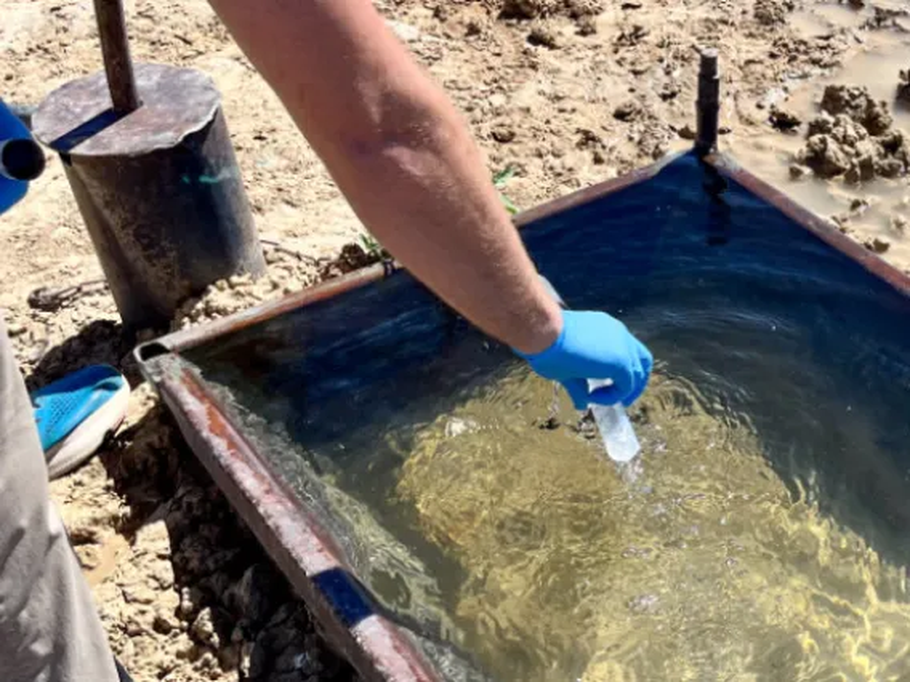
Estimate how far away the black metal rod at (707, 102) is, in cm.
259.0
